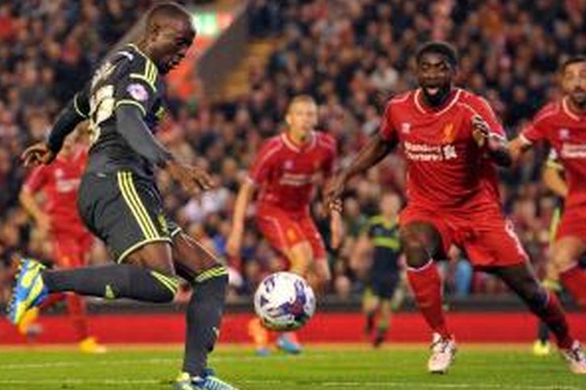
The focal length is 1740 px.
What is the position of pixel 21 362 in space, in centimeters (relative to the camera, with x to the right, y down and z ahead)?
(-258, 159, 1648)

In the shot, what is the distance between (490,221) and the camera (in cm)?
1388

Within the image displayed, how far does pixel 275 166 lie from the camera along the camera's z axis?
1847 cm

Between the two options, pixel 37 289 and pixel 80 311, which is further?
pixel 80 311

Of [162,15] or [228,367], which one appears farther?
[228,367]

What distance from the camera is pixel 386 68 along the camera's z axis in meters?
27.4

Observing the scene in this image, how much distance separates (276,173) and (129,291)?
7.80 m

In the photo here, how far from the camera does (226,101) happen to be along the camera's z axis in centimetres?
3039

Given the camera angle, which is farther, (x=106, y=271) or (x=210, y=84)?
(x=210, y=84)

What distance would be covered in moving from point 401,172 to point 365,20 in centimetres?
493

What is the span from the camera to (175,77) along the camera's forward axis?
109 ft

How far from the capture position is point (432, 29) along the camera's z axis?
27.6 metres

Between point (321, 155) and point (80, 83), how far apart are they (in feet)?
40.4

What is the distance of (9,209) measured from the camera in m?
27.2

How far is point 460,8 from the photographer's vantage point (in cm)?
2852

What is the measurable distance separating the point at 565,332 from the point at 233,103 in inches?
643

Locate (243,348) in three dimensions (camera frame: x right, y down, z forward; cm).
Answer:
(-61, 187, 2118)

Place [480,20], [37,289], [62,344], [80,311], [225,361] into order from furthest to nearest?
[480,20], [62,344], [80,311], [225,361], [37,289]

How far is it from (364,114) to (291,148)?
852 cm

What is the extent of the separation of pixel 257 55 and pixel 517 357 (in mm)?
16866

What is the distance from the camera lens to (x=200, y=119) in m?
28.7

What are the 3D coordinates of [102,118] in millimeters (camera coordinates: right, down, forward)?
(-1245, -500, 11311)

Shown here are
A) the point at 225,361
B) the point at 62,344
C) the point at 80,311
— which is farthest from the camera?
the point at 62,344
